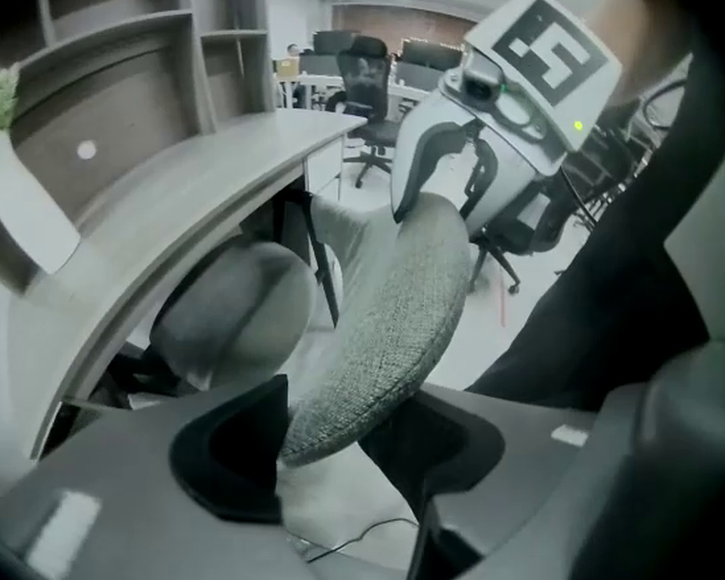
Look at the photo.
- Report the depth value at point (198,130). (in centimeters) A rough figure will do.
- Approx. 38cm.
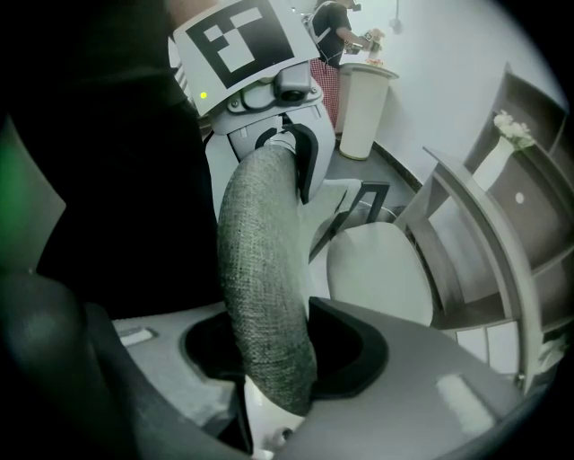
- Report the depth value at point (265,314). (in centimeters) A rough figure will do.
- Approx. 6cm.
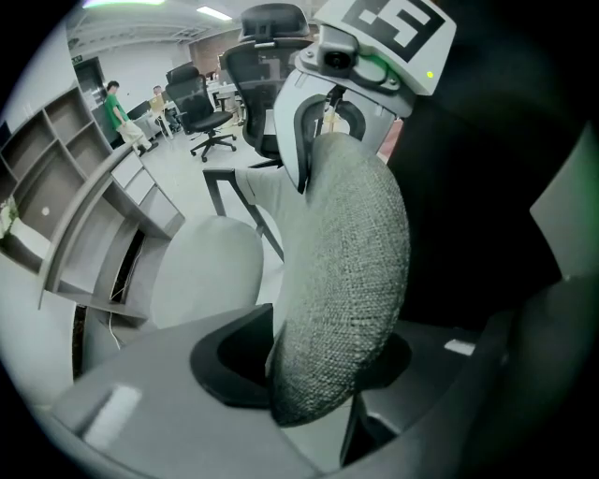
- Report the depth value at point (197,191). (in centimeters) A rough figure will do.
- Approx. 123cm.
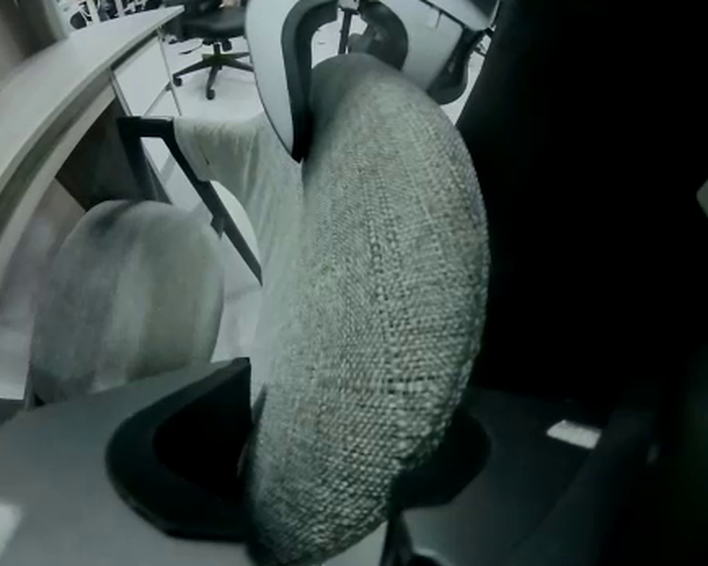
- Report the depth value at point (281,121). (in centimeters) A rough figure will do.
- Approx. 11cm.
